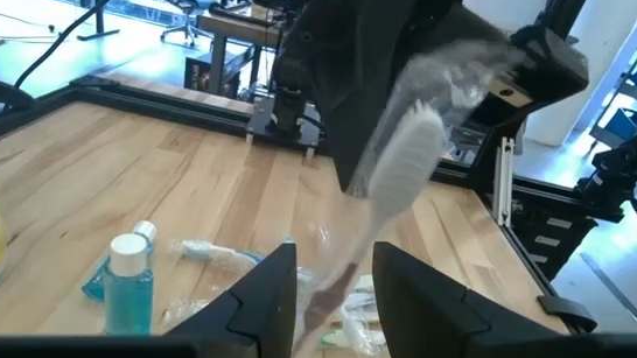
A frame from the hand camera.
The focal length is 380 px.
The white cap at (128, 253) lies to the gripper's left.
The gripper's remaining advance to be level with the white cap at (128, 253) is 12.1 cm.
